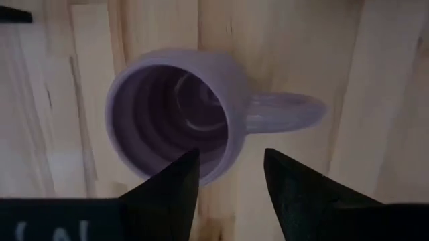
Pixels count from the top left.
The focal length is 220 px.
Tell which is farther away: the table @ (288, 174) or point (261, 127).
Point (261, 127) is more distant.

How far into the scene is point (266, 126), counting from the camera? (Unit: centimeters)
That's 13.8 cm.

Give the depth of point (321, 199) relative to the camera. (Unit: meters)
It's 0.060 m away.

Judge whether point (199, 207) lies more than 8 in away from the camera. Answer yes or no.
yes

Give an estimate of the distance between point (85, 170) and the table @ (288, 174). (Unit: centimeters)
Around 28.5 cm, point to point.

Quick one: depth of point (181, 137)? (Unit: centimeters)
That's 19.1 cm.

